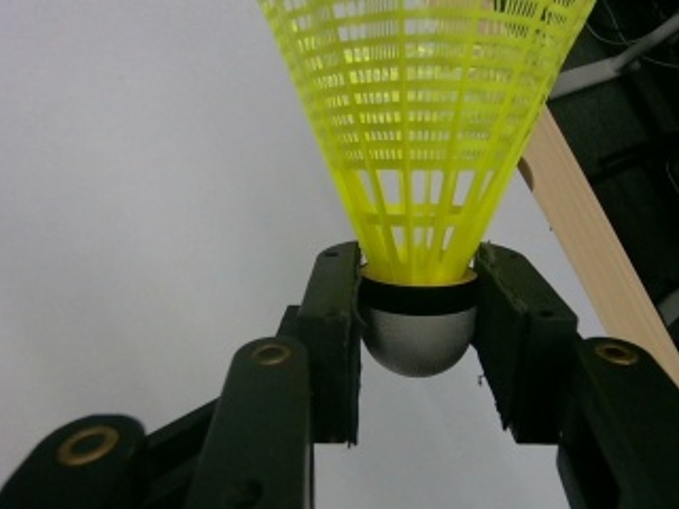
<question>how far apart the point at 37,272 and the point at 270,88
(Unit: inches) Just the number.</question>
<answer>6.6</answer>
<question>What's the 3D distance the point at 561,264 to the point at 270,62 (inches)? Just the number.</question>
<answer>10.2</answer>
<question>I'm trying to tell which is farther from the camera, the point at 529,219 or the point at 37,272.</question>
<answer>point at 529,219</answer>
<question>how far between the point at 529,219 and the point at 459,425
(Unit: inches) Just the number.</question>
<answer>6.5</answer>
<question>distance from camera to the point at 270,62 (inches)? Just the number.</question>
<answer>12.0</answer>
<question>Would you say the point at 283,217 lies more than 23 inches from where the camera is?</question>
<answer>No.</answer>
<question>From where the camera stands, is the point at 561,264 or the point at 459,425 closer?</question>
<answer>point at 459,425</answer>
<question>How far is the point at 270,88 from where the picture was taken (inches)? Just the number.</question>
<answer>11.8</answer>
